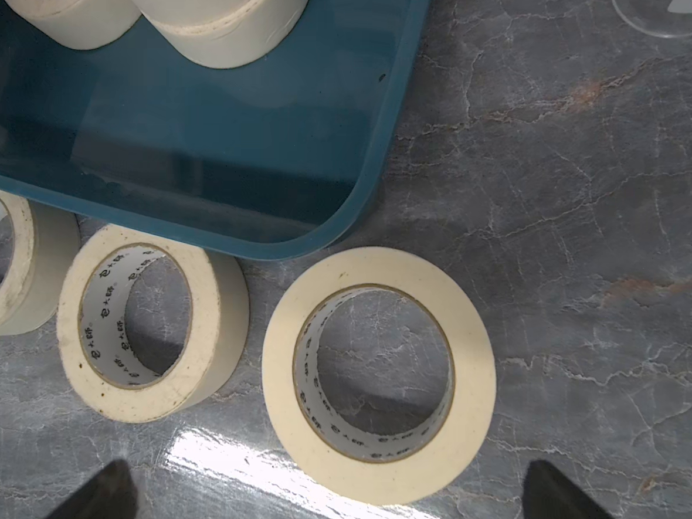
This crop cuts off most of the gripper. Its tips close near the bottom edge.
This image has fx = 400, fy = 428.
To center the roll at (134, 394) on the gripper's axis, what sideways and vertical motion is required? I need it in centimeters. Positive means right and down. (-11.1, 7.9)
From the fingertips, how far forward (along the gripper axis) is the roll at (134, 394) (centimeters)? 10.8
